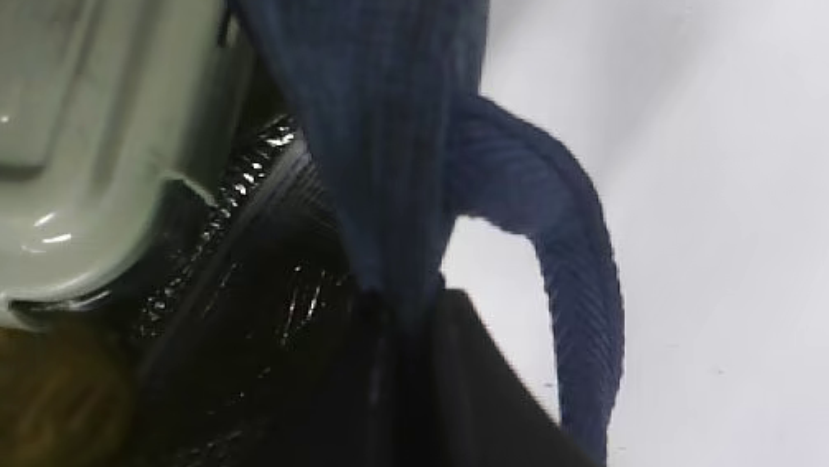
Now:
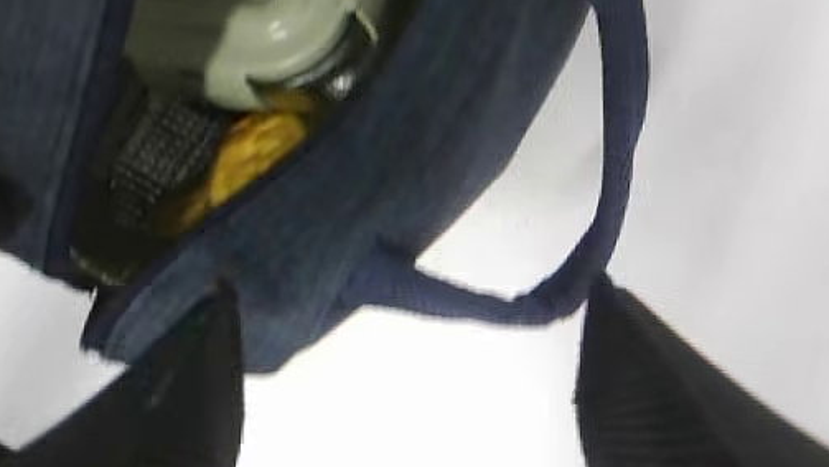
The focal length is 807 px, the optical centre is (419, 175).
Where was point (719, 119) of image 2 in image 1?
[657, 278]
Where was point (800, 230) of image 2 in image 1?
[738, 405]
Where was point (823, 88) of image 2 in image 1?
[777, 244]
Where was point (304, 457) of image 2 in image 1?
out of view
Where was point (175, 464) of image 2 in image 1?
on the gripper
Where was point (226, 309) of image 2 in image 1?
on the gripper
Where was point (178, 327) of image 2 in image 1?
on the gripper
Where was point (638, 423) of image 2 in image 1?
on the gripper
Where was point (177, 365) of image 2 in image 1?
on the gripper
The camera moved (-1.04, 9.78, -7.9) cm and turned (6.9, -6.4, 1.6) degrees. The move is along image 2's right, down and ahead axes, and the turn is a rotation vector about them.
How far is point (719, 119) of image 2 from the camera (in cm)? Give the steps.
Same point in image 1: (657, 278)
Lens distortion: small
Corrected for the turn = (657, 278) rotated by (-6.9, 6.4, -1.6) degrees = (770, 377)
Parallax in y = 377 - 119 = 258 px
Pixels from centre = 377 - 175 = 202 px
Depth = (focal length * move down - pixels from centre * move ahead) / parallax = (807 * 9.78 - 202 * (-7.9)) / 258 = (7892.46 - (-1595.8)) / 258 = 9488.26 / 258 = 36.8 cm
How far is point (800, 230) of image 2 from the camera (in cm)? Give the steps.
Same point in image 1: (738, 405)
Lens distortion: small
Corrected for the turn = (738, 405) rotated by (-6.9, 6.4, -1.6) degrees = (873, 519)
Parallax in y = 519 - 230 = 289 px
Pixels from centre = 519 - 175 = 344 px
Depth = (focal length * move down - pixels from centre * move ahead) / parallax = (807 * 9.78 - 344 * (-7.9)) / 289 = (7892.46 - (-2717.6)) / 289 = 10610.06 / 289 = 36.7 cm
